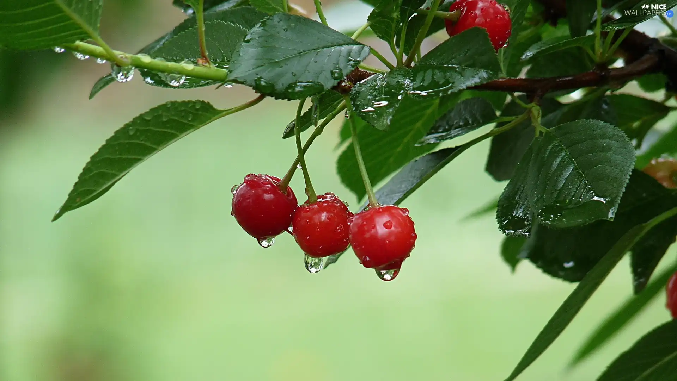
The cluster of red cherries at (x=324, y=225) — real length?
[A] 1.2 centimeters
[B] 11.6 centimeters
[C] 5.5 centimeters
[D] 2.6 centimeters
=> [C]
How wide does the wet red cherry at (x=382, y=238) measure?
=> 1.8 centimeters
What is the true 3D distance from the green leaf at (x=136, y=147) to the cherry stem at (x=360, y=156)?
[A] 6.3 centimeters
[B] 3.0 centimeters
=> [A]
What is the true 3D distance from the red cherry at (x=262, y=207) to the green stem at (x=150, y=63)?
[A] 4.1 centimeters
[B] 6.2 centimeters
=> [B]
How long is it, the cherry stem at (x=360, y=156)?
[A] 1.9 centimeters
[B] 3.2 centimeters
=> [B]
